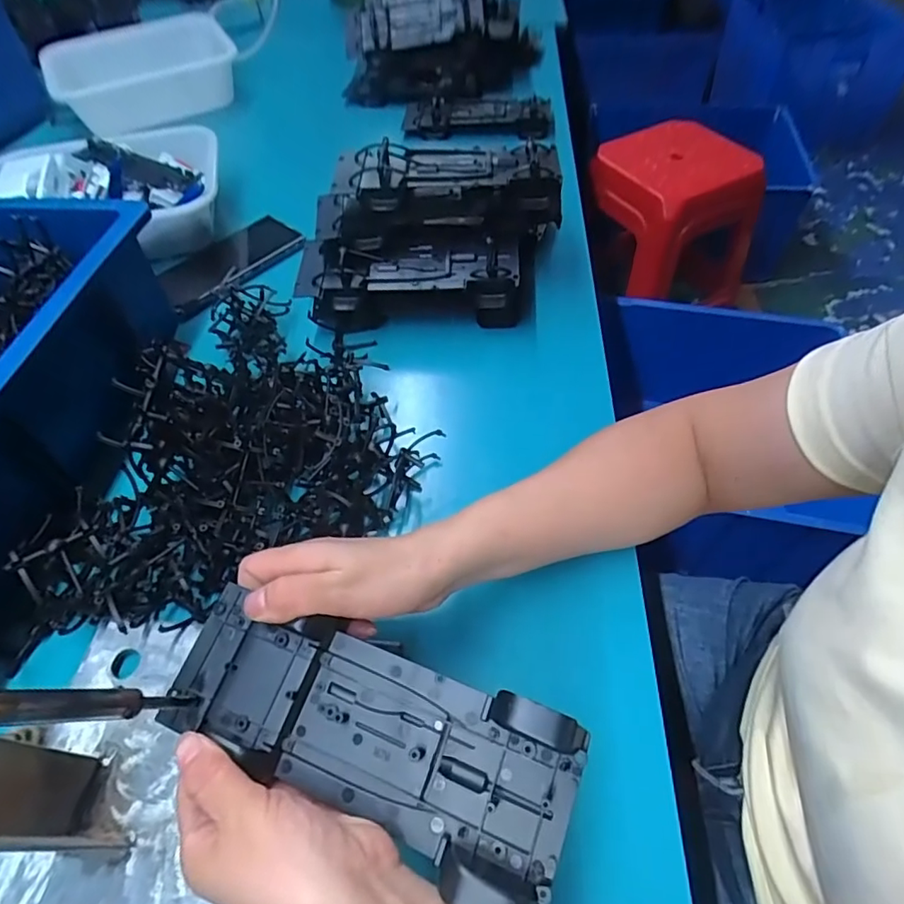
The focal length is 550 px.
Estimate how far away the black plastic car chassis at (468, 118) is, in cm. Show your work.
Endpoints: (403, 119), (552, 117)
Real span ≈ 19.6 cm
Span in the image = √((552 - 403)² + (119 - 117)²) = 149 px
Depth = focal length × real span / span in the image = 550 × 19.6 / 149 = 72.3 cm
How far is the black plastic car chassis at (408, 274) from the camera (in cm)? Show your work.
Endpoints: (294, 290), (521, 285)
Real span ≈ 20.3 cm
Span in the image = √((521 - 294)² + (290 - 285)²) = 227 px
Depth = focal length × real span / span in the image = 550 × 20.3 / 227 = 49.2 cm
